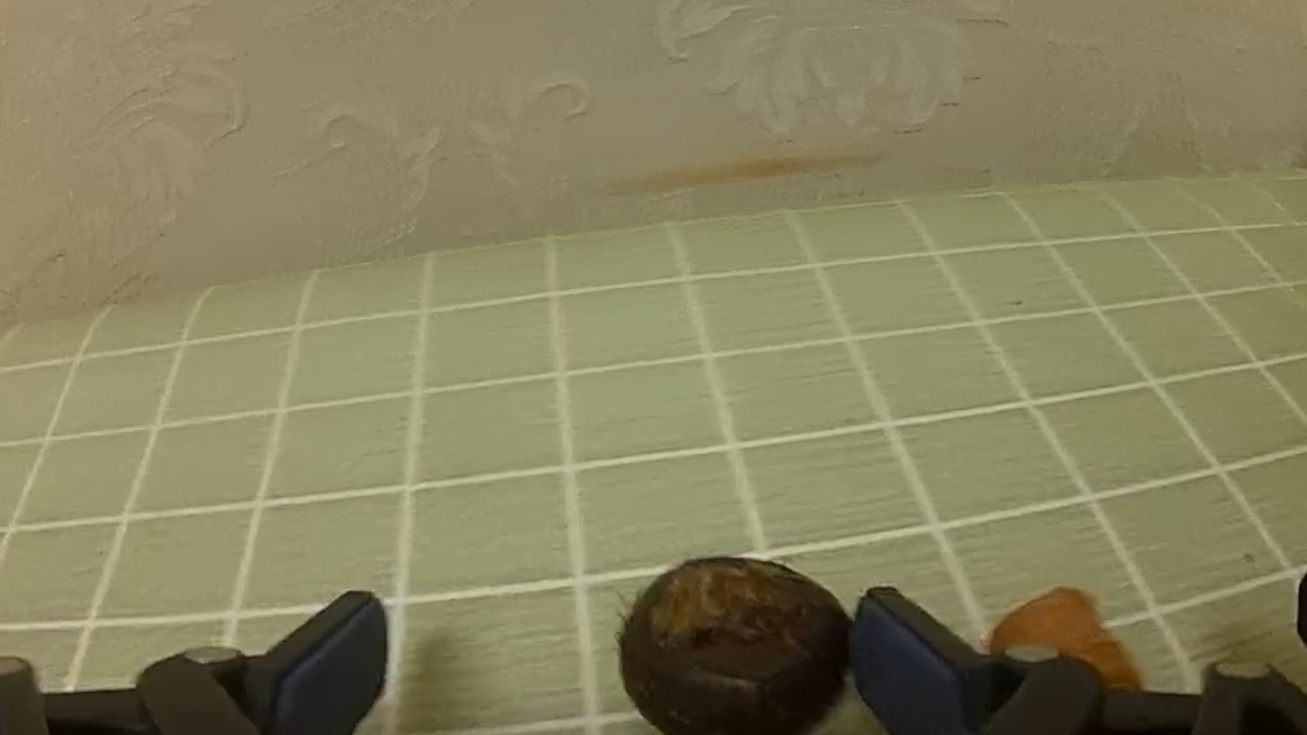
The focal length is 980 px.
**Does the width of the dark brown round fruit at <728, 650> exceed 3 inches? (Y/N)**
N

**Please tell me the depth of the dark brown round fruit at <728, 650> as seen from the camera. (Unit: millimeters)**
135

